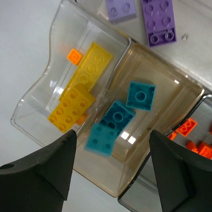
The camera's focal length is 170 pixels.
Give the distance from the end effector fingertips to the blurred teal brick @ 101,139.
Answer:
0.086 m
